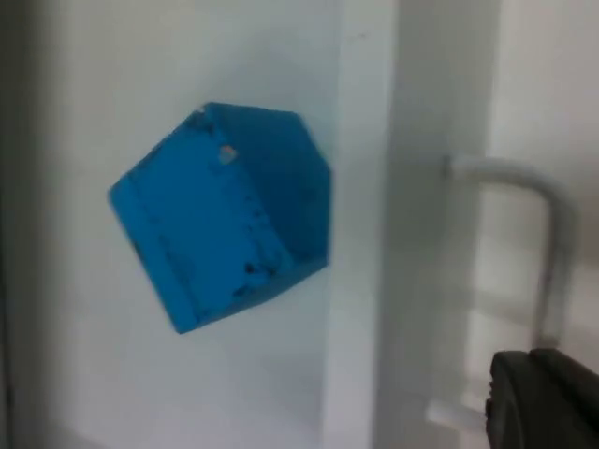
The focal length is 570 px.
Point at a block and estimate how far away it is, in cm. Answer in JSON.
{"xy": [226, 213], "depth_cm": 15.8}
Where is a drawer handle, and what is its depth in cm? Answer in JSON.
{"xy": [559, 245], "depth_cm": 15.8}
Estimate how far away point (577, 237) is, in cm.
15.5
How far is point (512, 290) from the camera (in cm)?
16.7
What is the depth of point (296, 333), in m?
0.225
